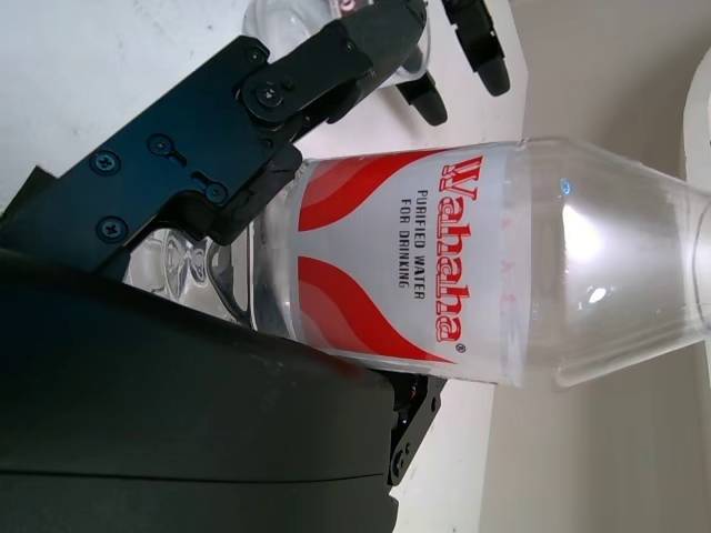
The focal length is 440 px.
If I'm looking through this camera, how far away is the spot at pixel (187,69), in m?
0.209 metres

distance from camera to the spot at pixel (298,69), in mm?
82 millimetres

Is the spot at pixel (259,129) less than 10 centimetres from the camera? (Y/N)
Y

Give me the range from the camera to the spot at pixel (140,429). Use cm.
5.3 centimetres

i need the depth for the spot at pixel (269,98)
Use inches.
3.1 inches

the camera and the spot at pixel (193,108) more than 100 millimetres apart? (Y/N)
N

